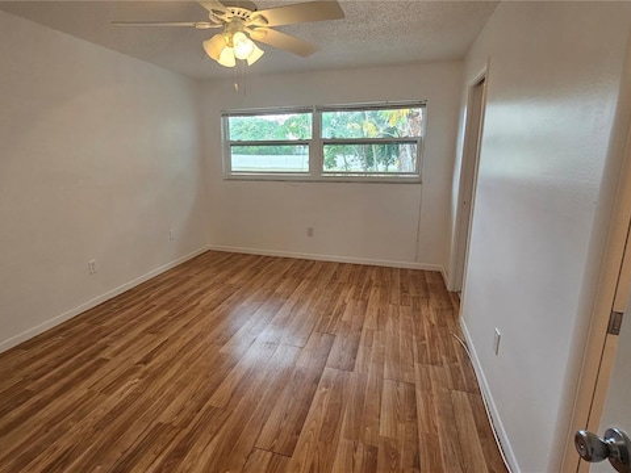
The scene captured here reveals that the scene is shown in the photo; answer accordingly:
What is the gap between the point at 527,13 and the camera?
1.81 m

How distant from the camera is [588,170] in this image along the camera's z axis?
3.81 feet

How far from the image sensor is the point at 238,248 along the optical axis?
16.5 feet

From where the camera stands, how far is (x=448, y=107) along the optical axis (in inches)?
157

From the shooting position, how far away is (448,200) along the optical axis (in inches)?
164

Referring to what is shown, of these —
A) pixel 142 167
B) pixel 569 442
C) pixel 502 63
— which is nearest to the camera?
pixel 569 442

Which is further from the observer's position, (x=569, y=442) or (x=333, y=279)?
(x=333, y=279)

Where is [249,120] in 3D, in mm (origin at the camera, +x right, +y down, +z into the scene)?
(-898, -1542, 4659)

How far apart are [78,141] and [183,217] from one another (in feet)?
5.63

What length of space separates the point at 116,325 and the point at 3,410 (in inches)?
39.7

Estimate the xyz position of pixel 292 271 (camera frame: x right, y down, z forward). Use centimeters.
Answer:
(-30, 42, 428)

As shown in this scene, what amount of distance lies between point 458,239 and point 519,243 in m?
1.96

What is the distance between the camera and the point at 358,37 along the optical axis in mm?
2968

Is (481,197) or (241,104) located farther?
(241,104)

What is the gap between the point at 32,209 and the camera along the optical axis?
2.50 metres

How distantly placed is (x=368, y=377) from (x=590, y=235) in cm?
155

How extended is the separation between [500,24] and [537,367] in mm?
2048

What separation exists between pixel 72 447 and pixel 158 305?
1.64 metres

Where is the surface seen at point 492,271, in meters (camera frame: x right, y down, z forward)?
(1.03, 0.21, 2.21)

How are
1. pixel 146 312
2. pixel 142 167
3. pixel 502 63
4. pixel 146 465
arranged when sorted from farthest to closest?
pixel 142 167, pixel 146 312, pixel 502 63, pixel 146 465

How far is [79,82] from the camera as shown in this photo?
2812 mm

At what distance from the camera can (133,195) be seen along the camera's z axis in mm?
3546

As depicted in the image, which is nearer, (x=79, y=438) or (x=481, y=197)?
(x=79, y=438)
